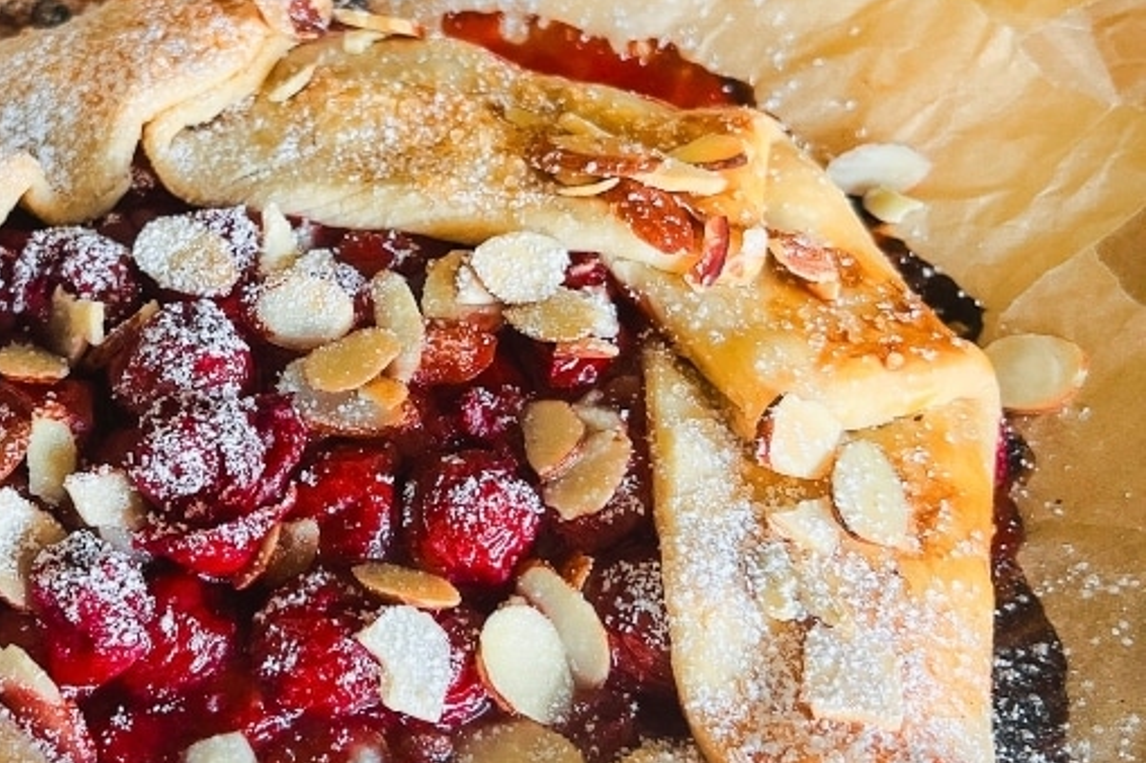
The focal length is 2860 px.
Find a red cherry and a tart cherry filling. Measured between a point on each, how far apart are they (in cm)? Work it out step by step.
Red cherry: at (91, 611), depth ~ 36.7 cm
Tart cherry filling: at (284, 527), depth ~ 38.1 cm
Difference across the image ~ 2.7 cm
Depth difference = 38.1 - 36.7 = 1.4 cm
Distance = sqrt(difference across the image**2 + depth difference**2) = sqrt(2.7**2 + 1.4**2) = 3.0 cm
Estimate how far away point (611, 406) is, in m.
0.401
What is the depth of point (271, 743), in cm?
37.2
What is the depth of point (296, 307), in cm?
39.7
